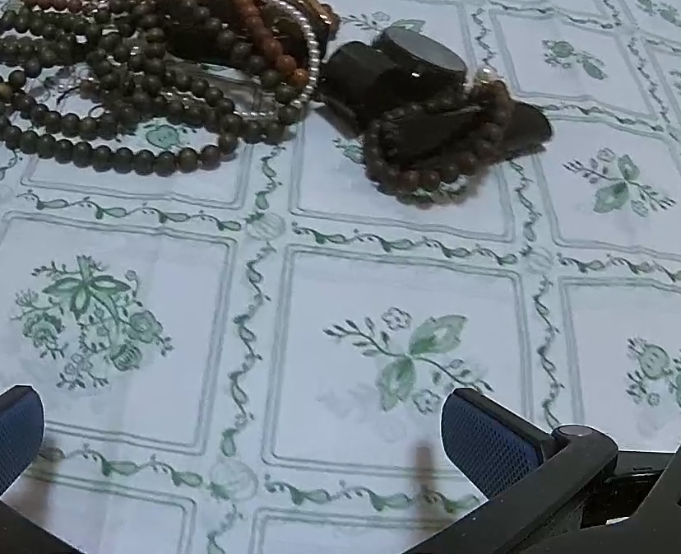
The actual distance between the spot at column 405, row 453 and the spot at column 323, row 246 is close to 7 cm.
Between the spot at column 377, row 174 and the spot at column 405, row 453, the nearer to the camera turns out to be the spot at column 405, row 453.
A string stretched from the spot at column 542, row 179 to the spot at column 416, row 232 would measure 7 cm.
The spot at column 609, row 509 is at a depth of 9 cm.
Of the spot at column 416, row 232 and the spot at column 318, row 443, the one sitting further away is the spot at column 416, row 232.
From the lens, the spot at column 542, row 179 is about 24 cm away.
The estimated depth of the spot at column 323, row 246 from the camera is 21 cm.
